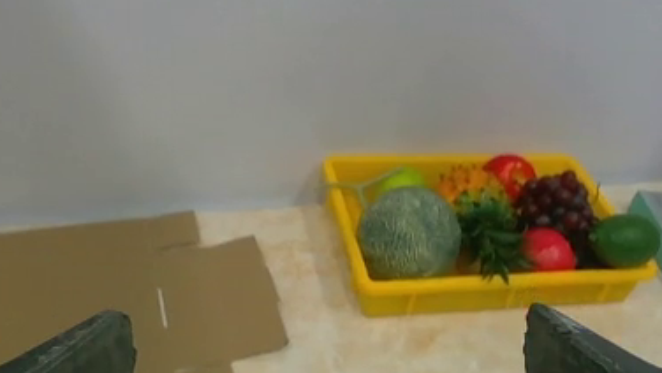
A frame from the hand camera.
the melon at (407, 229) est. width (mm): 116
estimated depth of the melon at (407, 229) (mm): 756
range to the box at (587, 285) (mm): 817
